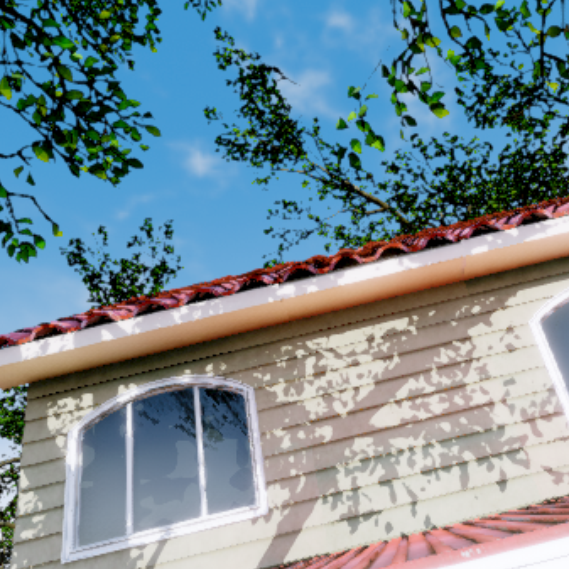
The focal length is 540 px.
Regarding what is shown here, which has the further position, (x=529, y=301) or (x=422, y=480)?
(x=529, y=301)

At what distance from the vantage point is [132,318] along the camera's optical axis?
604cm

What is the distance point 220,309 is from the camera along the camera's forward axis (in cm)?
584

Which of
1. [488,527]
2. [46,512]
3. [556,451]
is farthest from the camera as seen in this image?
[46,512]

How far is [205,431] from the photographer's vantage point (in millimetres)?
5740

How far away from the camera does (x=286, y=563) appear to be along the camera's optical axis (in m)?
4.81

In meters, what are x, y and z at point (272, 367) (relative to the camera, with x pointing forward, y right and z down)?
(5.88, -0.10, 0.91)

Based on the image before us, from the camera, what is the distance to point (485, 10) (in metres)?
4.18

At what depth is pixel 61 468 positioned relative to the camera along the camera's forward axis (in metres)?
5.86

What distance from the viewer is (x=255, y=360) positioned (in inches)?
235

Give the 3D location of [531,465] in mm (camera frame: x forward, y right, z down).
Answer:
(4673, 2317, 1705)

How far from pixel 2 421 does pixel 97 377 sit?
1606cm

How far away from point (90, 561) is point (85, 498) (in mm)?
624

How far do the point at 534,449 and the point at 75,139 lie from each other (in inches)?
187

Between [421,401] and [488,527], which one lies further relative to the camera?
[421,401]

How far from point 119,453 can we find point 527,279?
4.75 m

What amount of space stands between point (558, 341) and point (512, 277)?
0.88m

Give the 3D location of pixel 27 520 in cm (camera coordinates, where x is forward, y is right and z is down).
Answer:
(566, -248, 236)

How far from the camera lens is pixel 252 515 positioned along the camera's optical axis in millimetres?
5086

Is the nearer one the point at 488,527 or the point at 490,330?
the point at 488,527

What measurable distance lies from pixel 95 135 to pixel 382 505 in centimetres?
396

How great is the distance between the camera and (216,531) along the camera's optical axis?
5.12 meters

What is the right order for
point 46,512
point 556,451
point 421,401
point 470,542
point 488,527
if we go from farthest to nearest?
point 46,512 > point 421,401 > point 556,451 > point 488,527 > point 470,542
